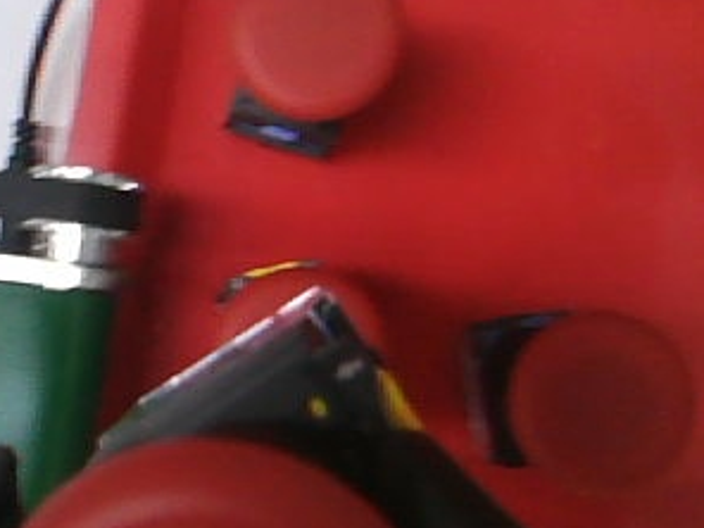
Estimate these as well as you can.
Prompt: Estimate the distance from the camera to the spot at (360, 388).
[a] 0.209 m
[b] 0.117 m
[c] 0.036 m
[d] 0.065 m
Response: b

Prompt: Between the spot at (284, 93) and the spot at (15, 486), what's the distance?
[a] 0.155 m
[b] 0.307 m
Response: a

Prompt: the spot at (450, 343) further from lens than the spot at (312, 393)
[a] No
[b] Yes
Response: b

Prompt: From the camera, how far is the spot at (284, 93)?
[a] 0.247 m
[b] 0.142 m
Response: a

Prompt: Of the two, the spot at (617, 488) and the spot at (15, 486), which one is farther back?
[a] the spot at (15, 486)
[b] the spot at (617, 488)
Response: b

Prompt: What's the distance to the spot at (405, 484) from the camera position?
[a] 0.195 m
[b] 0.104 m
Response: b

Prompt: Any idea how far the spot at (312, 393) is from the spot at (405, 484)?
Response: 0.016 m

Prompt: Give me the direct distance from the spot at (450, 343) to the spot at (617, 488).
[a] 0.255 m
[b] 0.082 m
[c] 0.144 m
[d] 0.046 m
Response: b

